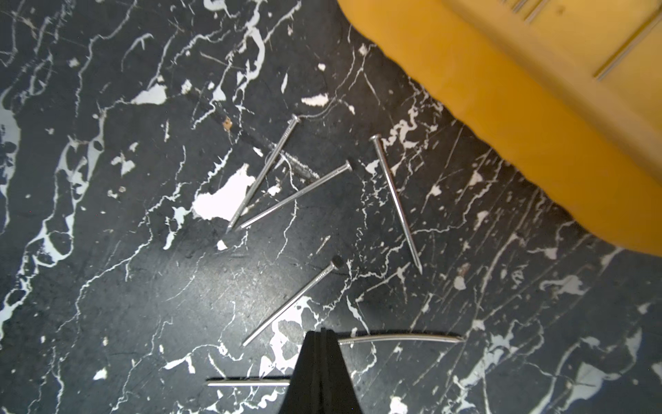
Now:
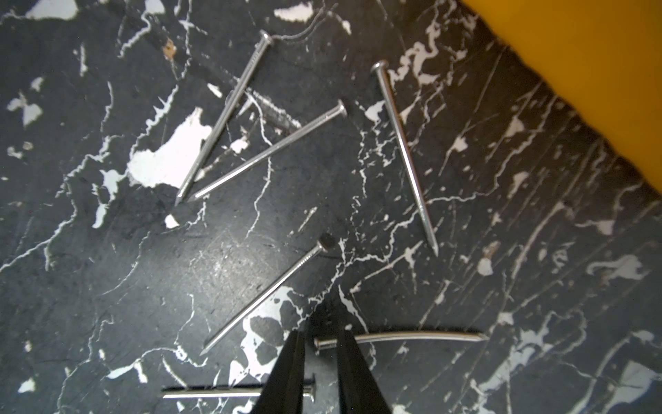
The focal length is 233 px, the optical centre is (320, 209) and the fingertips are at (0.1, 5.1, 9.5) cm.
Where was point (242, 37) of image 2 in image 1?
[279, 116]
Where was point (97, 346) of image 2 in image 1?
[158, 342]
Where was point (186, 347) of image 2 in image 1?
[227, 344]
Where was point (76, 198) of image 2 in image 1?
[153, 227]
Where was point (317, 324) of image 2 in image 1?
[330, 327]
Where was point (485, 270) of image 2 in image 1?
[459, 285]
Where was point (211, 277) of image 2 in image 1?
[249, 288]
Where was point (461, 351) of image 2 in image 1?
[444, 351]
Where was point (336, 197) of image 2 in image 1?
[345, 228]
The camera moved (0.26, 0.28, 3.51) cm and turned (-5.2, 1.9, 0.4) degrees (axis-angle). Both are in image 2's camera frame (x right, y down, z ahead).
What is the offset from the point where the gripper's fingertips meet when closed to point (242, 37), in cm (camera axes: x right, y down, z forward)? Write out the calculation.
In image 1: (279, 116)
Lens distortion: small
Without the rotation = (279, 116) rotated by (5.2, -1.9, -0.4) degrees = (268, 90)
Parallax in y = 90 - 37 = 53 px
Pixels from centre = 90 - 209 = -119 px
Depth = (focal length · move down - pixels from centre · move ahead) / parallax = (233 · 0.28 - (-119) · 3.51) / 53 = (65.24 - (-417.69)) / 53 = 482.93 / 53 = 9.1 cm
Right of the camera ≈ -3.0 cm
Down from the camera ≈ -6.3 cm
From the fingertips = (right, down, depth) - fingertips = (-3.0, -6.3, 9.1) - (0.1, 5.1, 9.5) = (-3.1, -11.4, -0.4) cm
Between the fingers? no
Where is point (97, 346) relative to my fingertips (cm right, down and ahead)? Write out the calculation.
In image 1: (158, 342)
Lens distortion: small
Without the rotation = (158, 342) rotated by (5.2, -1.9, -0.4) degrees = (155, 319)
Parallax in x = 155 - 97 = 58 px
Pixels from centre = 155 - 320 = -165 px
Depth = (focal length · move right - pixels from centre · move ahead) / parallax = (233 · 0.26 - (-165) · 3.51) / 58 = (60.58 - (-579.15)) / 58 = 639.73 / 58 = 11.0 cm
Right of the camera ≈ -10.6 cm
Down from the camera ≈ 6.1 cm
From the fingertips = (right, down, depth) - fingertips = (-10.6, 6.1, 11.0) - (0.1, 5.1, 9.5) = (-10.7, 1.0, 1.5) cm
Between the fingers? no
